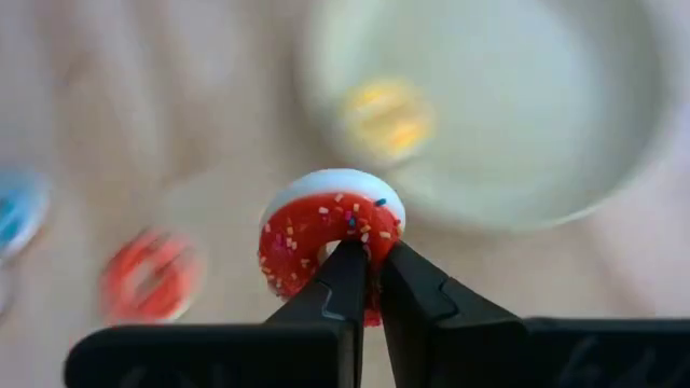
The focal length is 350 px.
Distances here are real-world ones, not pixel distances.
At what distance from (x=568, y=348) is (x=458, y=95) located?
19.8 cm

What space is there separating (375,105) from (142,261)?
0.485 feet

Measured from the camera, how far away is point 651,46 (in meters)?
0.217

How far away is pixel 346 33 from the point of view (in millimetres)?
207

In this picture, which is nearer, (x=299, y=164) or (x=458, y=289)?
(x=458, y=289)

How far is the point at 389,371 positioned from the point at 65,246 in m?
0.196

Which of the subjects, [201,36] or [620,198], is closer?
[620,198]

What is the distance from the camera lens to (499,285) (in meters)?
0.190

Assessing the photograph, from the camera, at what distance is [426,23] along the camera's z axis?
220mm

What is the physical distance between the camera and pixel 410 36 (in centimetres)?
21.9

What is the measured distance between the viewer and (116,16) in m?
0.232

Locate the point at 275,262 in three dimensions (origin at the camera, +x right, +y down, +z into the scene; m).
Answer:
(-0.019, 0.020, 0.100)

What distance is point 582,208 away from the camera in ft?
0.618

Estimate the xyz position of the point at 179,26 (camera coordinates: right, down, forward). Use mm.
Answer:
(-107, -110, 229)

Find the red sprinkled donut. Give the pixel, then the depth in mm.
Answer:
[327,229], 95 mm

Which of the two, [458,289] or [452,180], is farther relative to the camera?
[452,180]

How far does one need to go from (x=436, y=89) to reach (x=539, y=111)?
0.206 feet

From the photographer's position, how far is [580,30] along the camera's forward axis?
0.213m
